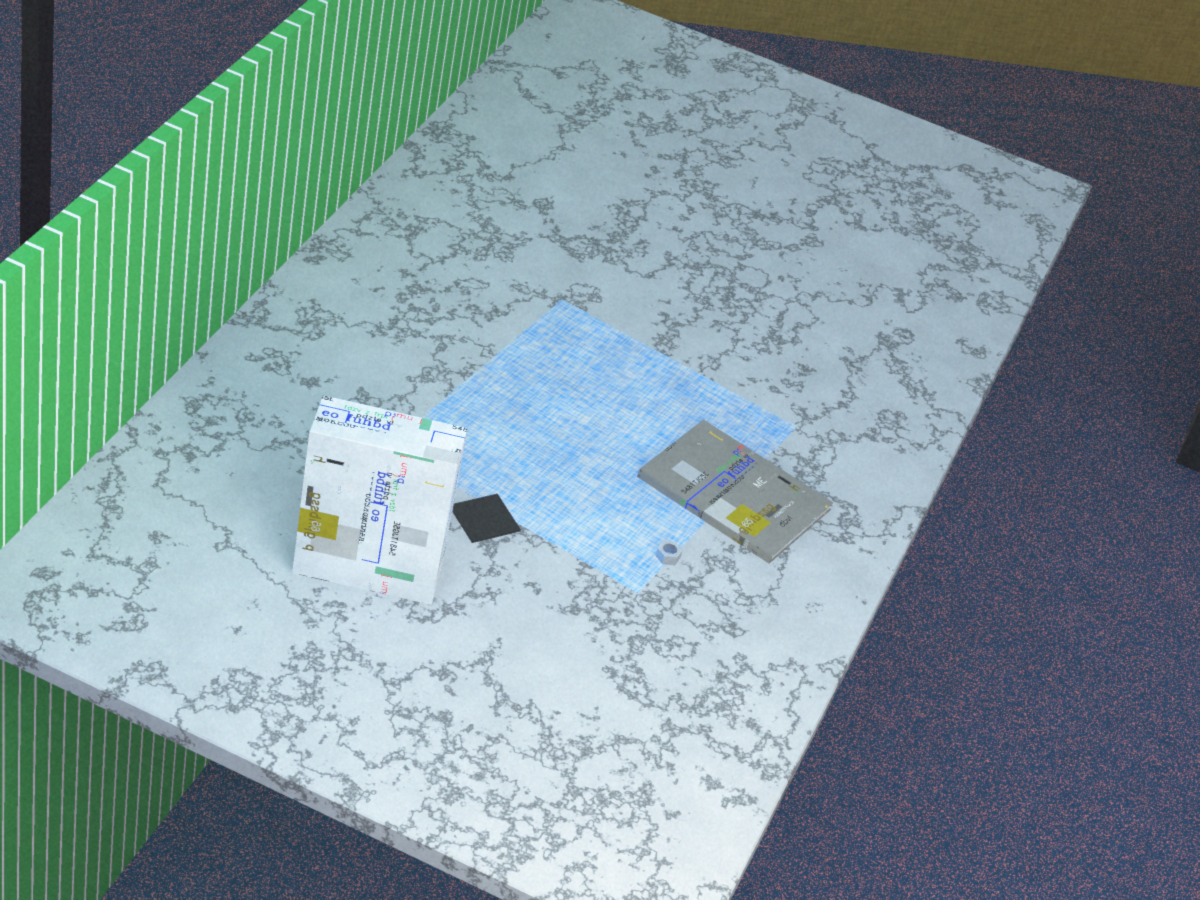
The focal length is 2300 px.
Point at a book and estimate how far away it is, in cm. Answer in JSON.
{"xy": [735, 490], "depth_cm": 273.8}
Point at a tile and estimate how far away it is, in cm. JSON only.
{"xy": [485, 518], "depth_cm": 264.1}
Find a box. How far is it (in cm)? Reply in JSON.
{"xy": [377, 499], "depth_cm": 243.7}
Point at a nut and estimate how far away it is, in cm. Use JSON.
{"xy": [671, 549], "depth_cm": 265.4}
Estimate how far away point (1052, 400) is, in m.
4.483
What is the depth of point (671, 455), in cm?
276.4
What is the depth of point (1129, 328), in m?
4.703
